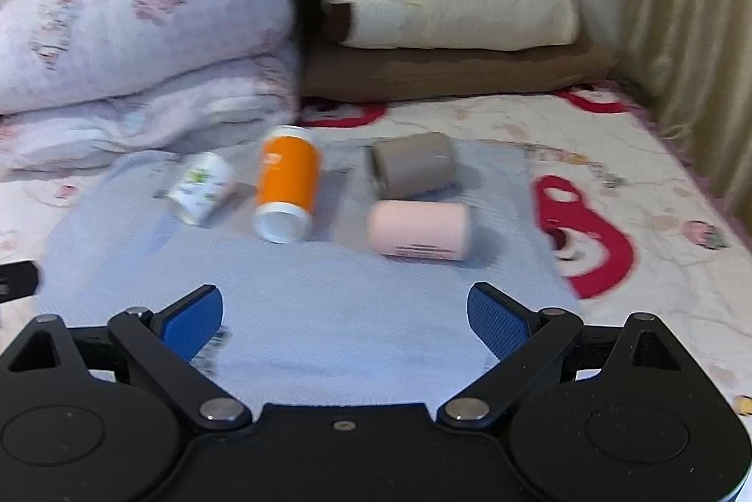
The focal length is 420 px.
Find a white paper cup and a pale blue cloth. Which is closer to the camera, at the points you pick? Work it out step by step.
White paper cup: at (206, 182), depth: about 50.2 cm
Pale blue cloth: at (327, 320), depth: about 39.5 cm
Depths: 39.5 < 50.2
Answer: pale blue cloth
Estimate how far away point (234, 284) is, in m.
0.436
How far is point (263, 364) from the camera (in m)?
0.362
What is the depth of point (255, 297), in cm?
42.0
